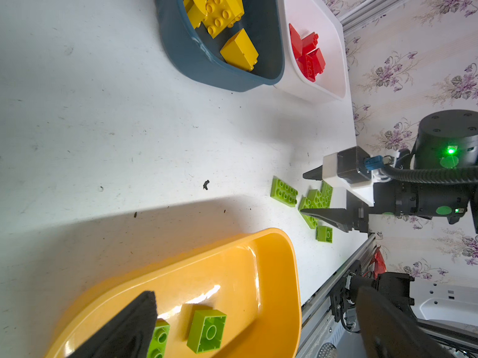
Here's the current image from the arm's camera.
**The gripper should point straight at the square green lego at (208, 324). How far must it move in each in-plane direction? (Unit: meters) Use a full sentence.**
To aim the arm at the square green lego at (208, 324), jog it 0.055m left and 0.141m down.

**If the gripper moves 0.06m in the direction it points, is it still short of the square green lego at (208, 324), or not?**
Yes

